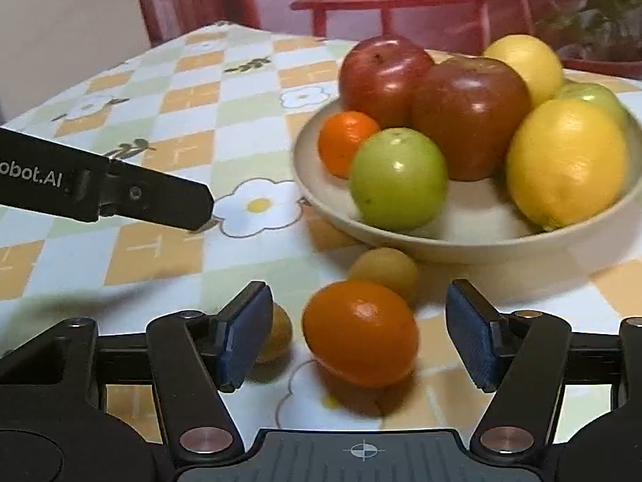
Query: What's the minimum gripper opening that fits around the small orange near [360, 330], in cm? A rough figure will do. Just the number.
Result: 4
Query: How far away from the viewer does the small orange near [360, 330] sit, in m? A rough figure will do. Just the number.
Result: 0.16
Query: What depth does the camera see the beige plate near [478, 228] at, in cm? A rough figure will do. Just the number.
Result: 23
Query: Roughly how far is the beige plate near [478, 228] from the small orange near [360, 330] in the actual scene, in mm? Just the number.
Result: 100
